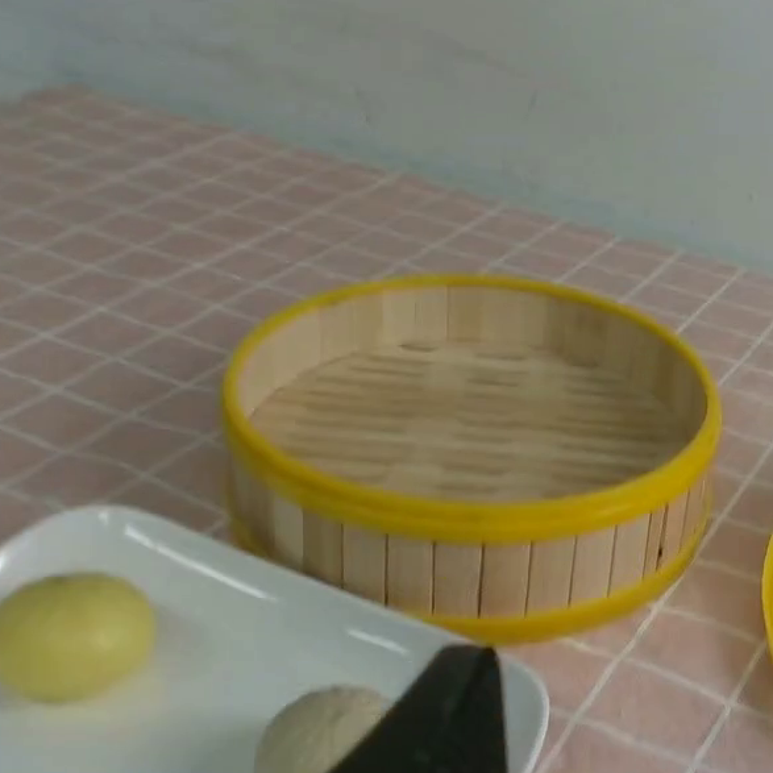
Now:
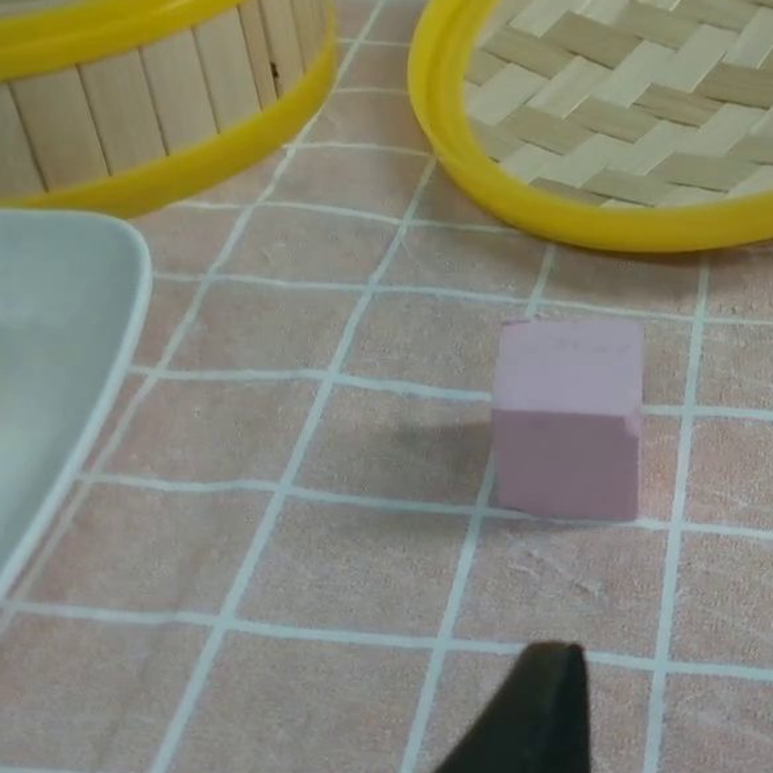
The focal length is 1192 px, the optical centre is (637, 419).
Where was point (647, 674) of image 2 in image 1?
out of view
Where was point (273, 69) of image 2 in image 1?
[659, 550]
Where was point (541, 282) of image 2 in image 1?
out of view
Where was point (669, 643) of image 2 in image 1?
out of view
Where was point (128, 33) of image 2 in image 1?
[573, 525]
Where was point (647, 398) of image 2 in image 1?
out of view
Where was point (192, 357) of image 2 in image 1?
out of view
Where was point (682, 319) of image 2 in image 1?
out of view
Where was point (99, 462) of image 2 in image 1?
out of view
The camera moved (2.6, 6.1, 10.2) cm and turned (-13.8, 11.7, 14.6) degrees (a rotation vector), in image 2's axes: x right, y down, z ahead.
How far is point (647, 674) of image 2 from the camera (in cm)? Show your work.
Same point in image 1: out of view, so can't triangulate
Estimated depth ≈ 25.7 cm
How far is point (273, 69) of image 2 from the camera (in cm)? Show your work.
Same point in image 1: (659, 550)
Lens distortion: small
With the camera's turn undone = (659, 550) rotated by (13.8, -11.7, -14.6) degrees = (410, 285)
Parallax in y = 285 - 69 = 216 px
Pixels from centre = 285 - 419 = -134 px
Depth = (focal length × move down - pixels from centre × move ahead) / parallax = (1192 × 6.1 - (-134) × 10.2) / 216 = (7271.2 - (-1366.8)) / 216 = 8638 / 216 = 40.0 cm
